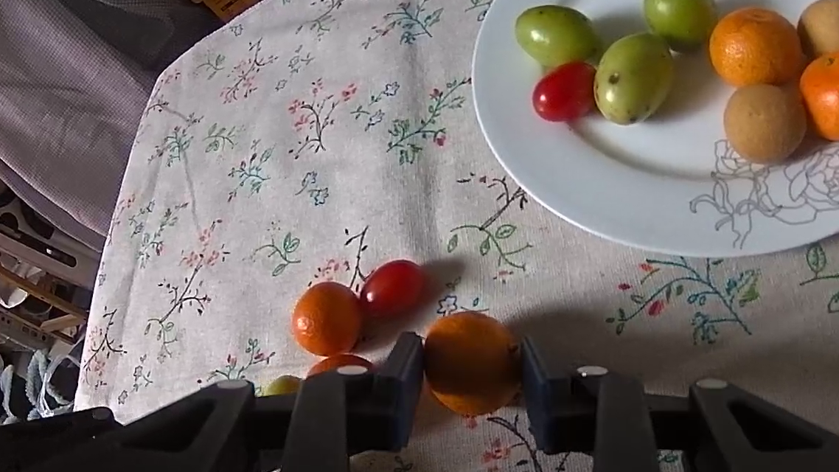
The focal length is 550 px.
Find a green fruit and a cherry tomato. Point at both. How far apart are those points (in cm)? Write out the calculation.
Green fruit: pixel (632, 80), depth ≈ 18.4 cm
Cherry tomato: pixel (563, 96), depth ≈ 20.1 cm
Gap across the image ≈ 2.2 cm
Depth gap = 20.1 - 18.4 = 1.7 cm
Total distance = √(gap across the image² + depth gap²) = √(2.2² + 1.7²) = 2.8 cm
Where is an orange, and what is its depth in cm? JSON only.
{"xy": [756, 46], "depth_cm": 16.3}
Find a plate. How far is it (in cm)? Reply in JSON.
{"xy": [666, 183], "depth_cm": 18.1}
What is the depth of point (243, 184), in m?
0.305
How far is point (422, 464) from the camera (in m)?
0.180
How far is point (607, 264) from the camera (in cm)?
18.4
